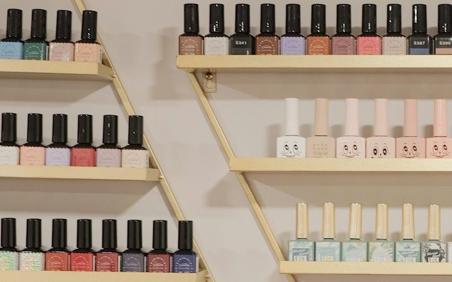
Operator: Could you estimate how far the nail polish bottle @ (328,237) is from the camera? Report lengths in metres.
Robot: The depth at the nail polish bottle @ (328,237) is 1.38 m.
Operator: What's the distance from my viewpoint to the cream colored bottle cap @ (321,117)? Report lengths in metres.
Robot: The photo places the cream colored bottle cap @ (321,117) at a depth of 1.38 m.
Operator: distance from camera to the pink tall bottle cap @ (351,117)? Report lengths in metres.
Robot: The camera is separated from the pink tall bottle cap @ (351,117) by 1.39 m.
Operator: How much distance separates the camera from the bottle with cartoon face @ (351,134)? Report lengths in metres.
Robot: The camera sees the bottle with cartoon face @ (351,134) at a depth of 1.38 m.
